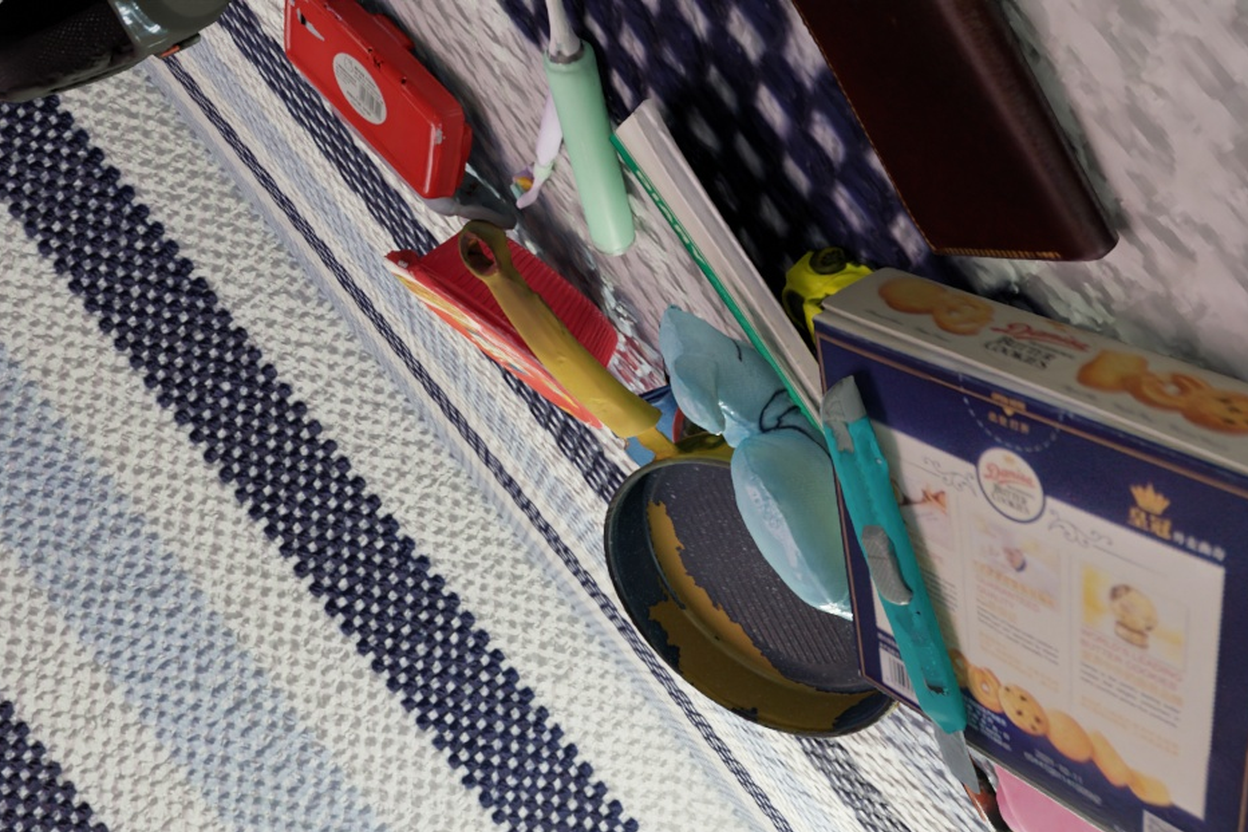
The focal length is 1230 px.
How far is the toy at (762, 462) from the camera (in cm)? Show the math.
Endpoints: (674, 306), (848, 617)
Actual span ≈ 16.2 cm
Apparent span = sqrt((848 - 674)^2 + (617 - 306)^2) = 356 px
Depth = focal length * actual span / apparent span = 1230 * 16.2 / 356 = 56.0 cm
